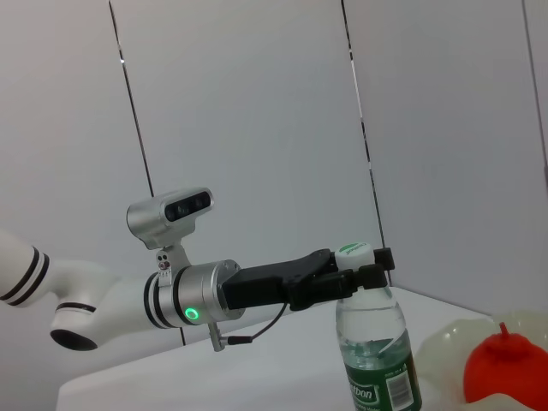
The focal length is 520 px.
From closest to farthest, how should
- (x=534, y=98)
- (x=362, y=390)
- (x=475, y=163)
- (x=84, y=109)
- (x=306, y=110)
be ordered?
(x=362, y=390) → (x=534, y=98) → (x=475, y=163) → (x=84, y=109) → (x=306, y=110)

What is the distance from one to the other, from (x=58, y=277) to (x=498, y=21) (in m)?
0.57

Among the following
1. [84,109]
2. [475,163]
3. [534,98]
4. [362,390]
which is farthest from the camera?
[84,109]

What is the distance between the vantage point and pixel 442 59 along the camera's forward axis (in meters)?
0.72

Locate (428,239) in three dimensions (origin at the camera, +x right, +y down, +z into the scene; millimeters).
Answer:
(243, 53, 849)

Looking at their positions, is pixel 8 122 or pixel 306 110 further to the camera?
pixel 306 110

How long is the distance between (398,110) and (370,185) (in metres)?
0.17

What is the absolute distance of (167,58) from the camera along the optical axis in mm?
854

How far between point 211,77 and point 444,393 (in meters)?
0.62

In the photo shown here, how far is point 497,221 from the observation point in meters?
0.69

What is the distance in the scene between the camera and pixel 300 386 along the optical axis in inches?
24.78

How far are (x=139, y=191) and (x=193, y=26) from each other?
28.9 cm

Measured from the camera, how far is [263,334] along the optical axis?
84.2cm

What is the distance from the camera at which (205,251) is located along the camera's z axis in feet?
2.89

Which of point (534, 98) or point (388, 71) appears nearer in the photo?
point (534, 98)

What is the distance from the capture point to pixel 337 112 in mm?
955

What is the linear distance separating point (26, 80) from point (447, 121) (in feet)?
2.05

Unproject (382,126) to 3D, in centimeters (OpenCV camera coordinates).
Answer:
(18.0, -14.1, 91.0)

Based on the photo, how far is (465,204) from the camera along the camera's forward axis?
0.74 metres

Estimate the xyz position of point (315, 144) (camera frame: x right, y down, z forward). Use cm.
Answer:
(6.5, -11.4, 94.2)

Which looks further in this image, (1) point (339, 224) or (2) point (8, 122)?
(1) point (339, 224)

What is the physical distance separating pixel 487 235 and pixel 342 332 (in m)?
0.34

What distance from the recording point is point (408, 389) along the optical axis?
460mm
